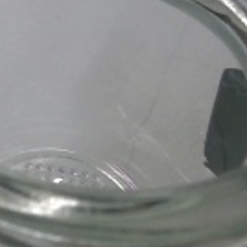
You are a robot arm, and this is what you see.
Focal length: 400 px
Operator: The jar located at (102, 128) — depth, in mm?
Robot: 222 millimetres from the camera.
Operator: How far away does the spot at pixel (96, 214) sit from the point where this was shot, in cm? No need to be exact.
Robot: It's about 7 centimetres away.
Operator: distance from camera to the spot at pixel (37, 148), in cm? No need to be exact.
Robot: Its depth is about 20 centimetres.
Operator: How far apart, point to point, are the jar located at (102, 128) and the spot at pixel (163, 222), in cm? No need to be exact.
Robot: approx 15 centimetres
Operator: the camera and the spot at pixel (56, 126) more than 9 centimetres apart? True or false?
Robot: True.
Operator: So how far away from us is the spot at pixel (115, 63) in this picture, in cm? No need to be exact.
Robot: 25 centimetres from the camera.
